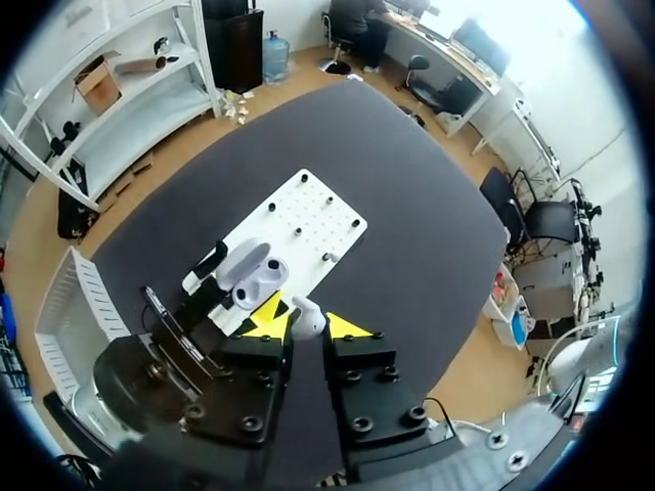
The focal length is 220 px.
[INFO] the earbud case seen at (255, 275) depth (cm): 15.9
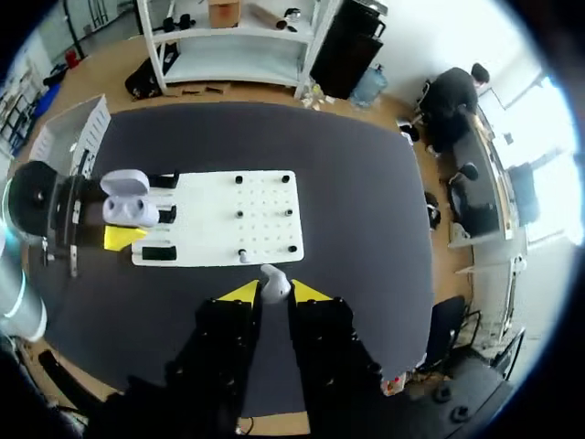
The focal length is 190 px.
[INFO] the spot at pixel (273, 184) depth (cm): 33.4
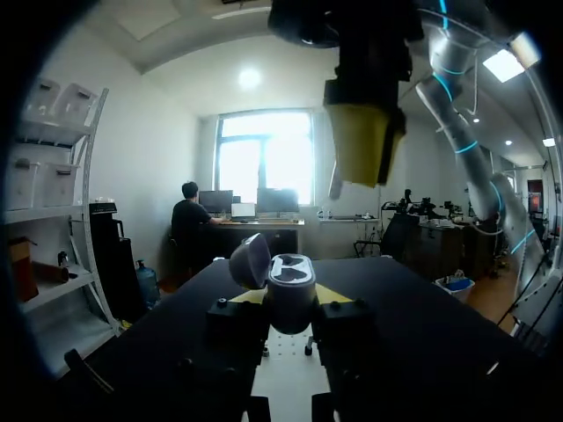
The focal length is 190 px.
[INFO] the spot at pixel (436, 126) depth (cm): 234.8
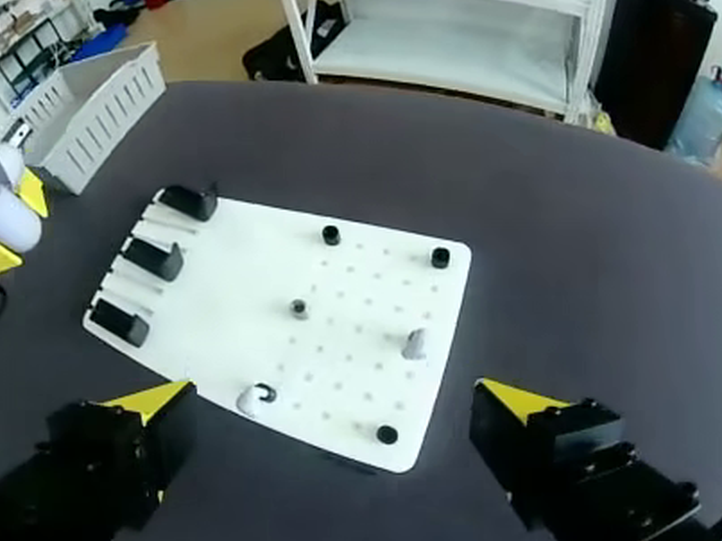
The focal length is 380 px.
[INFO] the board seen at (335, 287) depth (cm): 26.2
